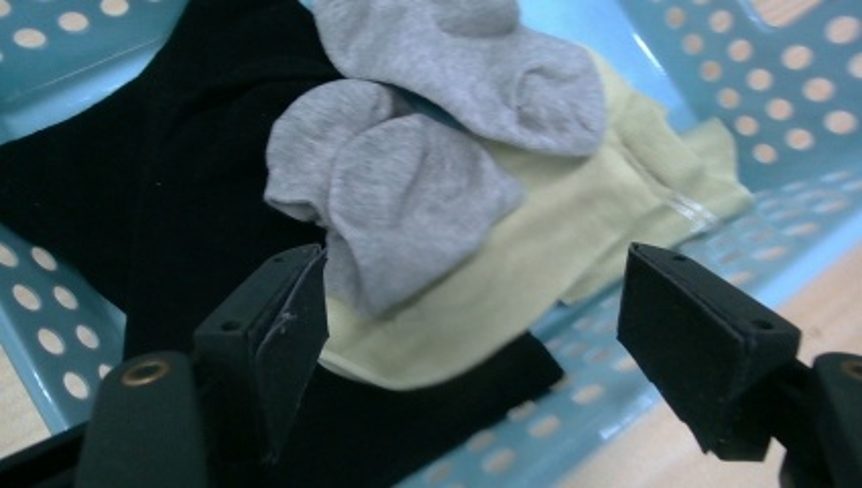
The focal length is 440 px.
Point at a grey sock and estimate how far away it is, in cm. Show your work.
Location: (379, 173)
Edge pixels: (288, 109), (454, 266)
Size in pixels = sqrt((454 - 288)**2 + (266 - 109)**2) = 228 px
Real size ~ 7.9 cm
Depth = focal length * real size / size in pixels = 440 * 7.9 / 228 = 15.2 cm
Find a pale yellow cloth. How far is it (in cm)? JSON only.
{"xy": [608, 198], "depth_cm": 18.4}
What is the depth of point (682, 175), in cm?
17.5
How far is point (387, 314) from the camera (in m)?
0.17
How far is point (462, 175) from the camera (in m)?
0.17
